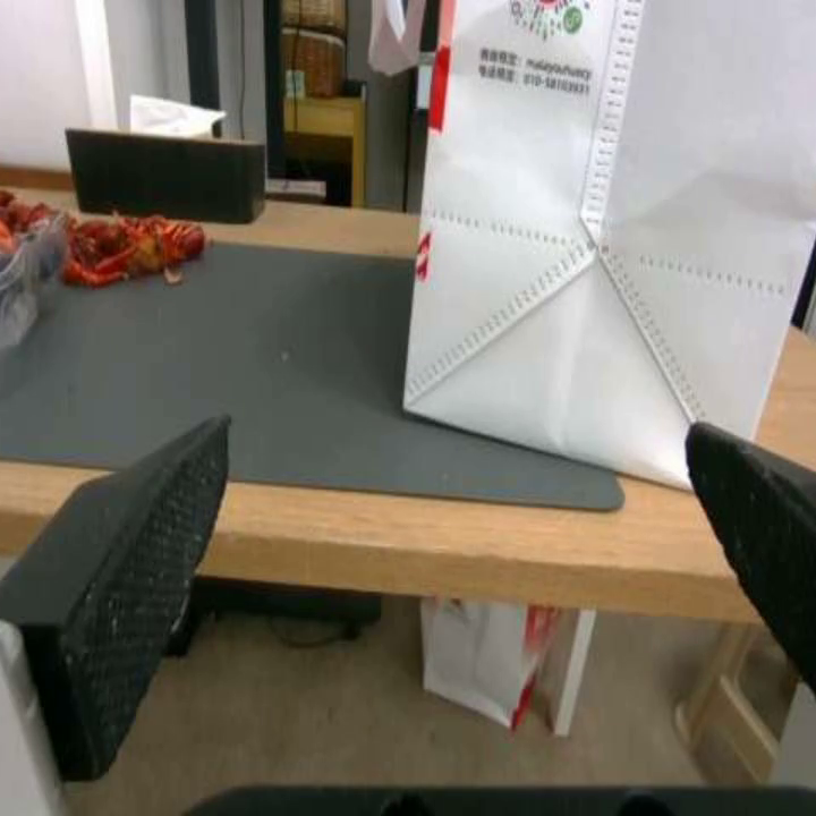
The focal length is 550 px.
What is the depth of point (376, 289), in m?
0.557
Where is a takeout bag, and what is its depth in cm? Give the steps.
Pixel: (632, 154)
Edge pixels: (422, 209), (811, 245)
Size in pixels = √((811 - 422)² + (245 - 209)²) = 391 px
Physical size ≈ 19.8 cm
Distance from the camera = focal length · physical size / size in pixels = 550 · 19.8 / 391 = 27.9 cm
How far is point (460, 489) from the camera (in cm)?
30.5
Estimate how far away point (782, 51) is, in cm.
24.9
